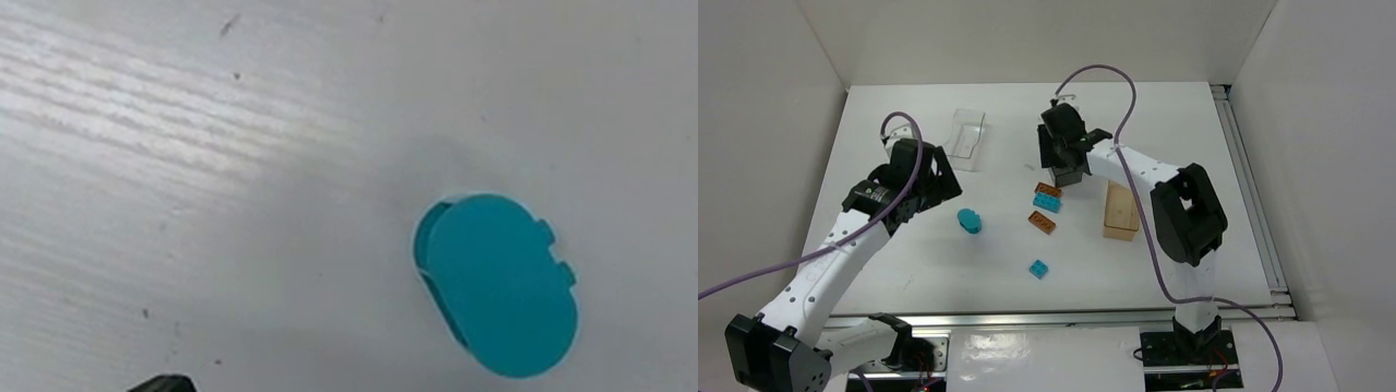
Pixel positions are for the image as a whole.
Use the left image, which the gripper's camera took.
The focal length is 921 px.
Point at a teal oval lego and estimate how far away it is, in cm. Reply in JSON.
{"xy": [496, 286], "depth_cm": 29.7}
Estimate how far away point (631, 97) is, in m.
0.332
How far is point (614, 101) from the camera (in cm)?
33.1
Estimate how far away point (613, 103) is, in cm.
33.1
